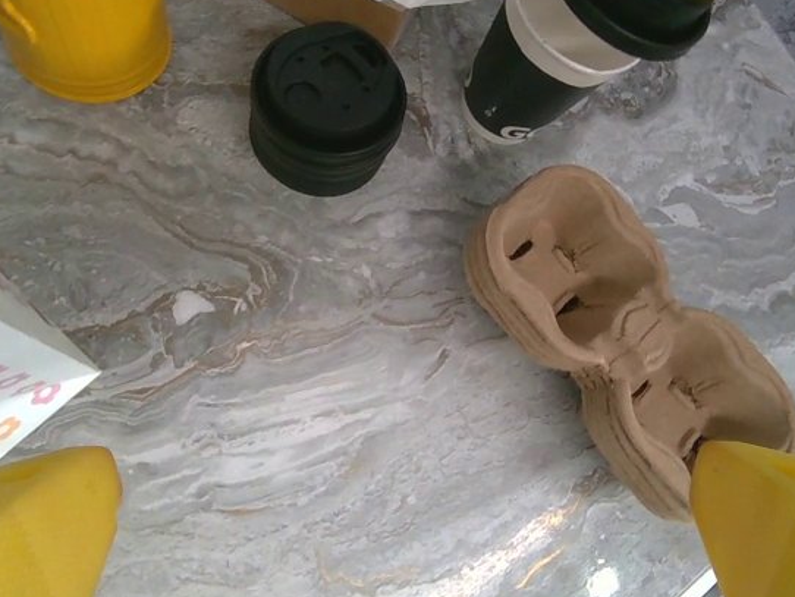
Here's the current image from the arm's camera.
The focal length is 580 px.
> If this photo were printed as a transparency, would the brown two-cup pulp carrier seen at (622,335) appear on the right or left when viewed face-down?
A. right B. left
B
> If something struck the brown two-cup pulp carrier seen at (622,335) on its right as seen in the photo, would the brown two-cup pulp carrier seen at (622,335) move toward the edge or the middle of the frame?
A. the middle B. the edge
A
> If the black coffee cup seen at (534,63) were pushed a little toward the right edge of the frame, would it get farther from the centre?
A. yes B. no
A
